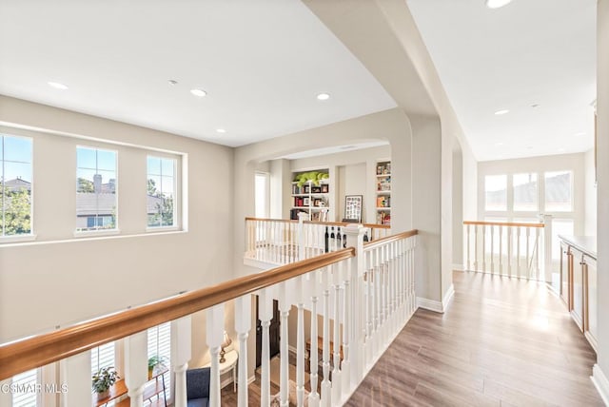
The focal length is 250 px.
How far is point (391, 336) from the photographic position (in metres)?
2.35

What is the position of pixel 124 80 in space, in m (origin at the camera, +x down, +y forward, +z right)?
(-1.32, 2.69, -1.93)

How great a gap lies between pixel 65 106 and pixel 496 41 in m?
4.96

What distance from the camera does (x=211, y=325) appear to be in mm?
903

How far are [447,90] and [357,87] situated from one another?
43.9 inches

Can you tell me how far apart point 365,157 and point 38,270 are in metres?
5.92

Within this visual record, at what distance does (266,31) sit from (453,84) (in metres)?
2.16

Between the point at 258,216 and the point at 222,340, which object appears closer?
the point at 222,340

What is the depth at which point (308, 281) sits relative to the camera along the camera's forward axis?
138cm

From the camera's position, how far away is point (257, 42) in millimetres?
2074

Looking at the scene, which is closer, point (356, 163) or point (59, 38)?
point (59, 38)

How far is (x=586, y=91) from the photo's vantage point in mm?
2871

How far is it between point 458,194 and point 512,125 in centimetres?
134

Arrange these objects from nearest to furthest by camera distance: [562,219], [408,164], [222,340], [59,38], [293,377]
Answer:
[222,340], [59,38], [408,164], [293,377], [562,219]

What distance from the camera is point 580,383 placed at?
5.64 feet

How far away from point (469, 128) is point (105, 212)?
6.19 m

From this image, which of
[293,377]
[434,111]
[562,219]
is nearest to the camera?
[434,111]

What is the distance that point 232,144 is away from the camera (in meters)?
5.42

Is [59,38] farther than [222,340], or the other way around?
[59,38]

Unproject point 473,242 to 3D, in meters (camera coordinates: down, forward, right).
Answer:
(0.74, 4.71, 3.17)

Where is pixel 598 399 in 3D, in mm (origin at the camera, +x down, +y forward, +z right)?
(1232, 1575, 1841)

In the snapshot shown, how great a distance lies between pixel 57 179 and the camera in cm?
350

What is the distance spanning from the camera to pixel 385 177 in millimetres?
5836
